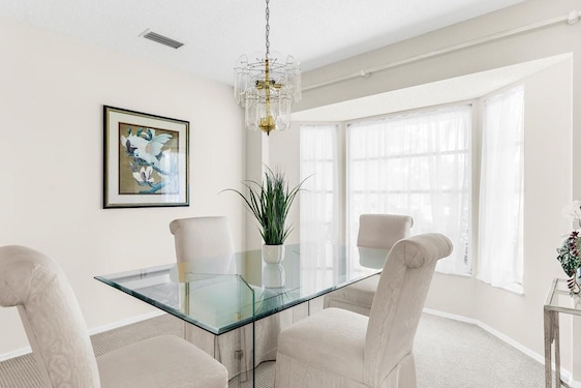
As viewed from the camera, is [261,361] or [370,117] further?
[370,117]

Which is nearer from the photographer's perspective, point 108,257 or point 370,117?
point 108,257

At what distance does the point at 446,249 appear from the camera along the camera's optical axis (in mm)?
1448

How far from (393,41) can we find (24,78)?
10.2 ft

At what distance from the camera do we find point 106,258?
3.08 m

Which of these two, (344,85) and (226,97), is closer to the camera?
(344,85)

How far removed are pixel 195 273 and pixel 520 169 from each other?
8.76 ft

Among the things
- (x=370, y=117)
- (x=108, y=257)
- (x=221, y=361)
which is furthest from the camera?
(x=370, y=117)

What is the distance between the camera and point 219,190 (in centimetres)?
409

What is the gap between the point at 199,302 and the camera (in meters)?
1.55

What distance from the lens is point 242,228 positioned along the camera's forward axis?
14.3 ft

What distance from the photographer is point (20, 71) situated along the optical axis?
2.62m

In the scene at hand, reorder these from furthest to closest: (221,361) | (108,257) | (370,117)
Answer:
(370,117) > (108,257) > (221,361)

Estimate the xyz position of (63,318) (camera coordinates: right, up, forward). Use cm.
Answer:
(-66, -36, 95)

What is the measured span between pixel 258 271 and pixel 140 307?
6.20 ft

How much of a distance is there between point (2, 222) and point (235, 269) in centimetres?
187

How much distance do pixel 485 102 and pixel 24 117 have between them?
13.0ft

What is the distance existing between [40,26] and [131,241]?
76.7 inches

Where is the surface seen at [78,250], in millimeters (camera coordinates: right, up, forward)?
(-1860, -499, 2898)

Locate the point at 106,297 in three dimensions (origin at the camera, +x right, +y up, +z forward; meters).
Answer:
(-1.70, -0.96, 3.06)

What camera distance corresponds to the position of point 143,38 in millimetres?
2939

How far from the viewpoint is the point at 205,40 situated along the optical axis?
9.85 ft

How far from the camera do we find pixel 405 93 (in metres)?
3.17
